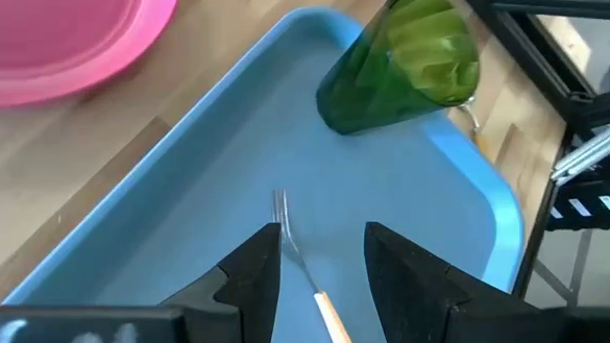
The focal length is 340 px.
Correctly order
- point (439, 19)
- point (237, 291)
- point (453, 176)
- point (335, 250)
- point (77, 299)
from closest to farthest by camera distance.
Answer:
1. point (237, 291)
2. point (77, 299)
3. point (439, 19)
4. point (335, 250)
5. point (453, 176)

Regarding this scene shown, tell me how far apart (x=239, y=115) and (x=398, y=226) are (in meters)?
0.19

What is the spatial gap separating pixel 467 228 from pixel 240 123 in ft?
0.89

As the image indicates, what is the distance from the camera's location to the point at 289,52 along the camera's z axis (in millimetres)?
319

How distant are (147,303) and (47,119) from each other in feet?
0.47

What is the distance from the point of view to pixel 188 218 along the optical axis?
250 millimetres

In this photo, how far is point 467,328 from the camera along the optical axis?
0.179 feet

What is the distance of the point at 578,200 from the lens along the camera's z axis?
60.6 cm

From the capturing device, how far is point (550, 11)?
0.43m

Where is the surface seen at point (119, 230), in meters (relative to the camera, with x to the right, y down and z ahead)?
(-0.127, 0.041, 0.227)

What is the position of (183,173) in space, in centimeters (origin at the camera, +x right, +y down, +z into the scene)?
(-9.3, 0.2, 25.4)

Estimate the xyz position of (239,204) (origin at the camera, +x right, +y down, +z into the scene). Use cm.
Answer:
(-5.3, 2.7, 26.9)

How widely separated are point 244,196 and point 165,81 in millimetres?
110

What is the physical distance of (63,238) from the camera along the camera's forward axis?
0.21 metres

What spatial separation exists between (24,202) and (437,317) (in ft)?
0.82

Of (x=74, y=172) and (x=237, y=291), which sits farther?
(x=74, y=172)

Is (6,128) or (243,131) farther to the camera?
(243,131)

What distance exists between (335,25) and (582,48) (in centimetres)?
48.9

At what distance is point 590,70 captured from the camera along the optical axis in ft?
1.81

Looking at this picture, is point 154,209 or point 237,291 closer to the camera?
point 237,291

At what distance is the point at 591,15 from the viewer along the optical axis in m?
0.42

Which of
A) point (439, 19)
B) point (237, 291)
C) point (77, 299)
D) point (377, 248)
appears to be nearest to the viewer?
point (237, 291)

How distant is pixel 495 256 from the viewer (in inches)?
14.99
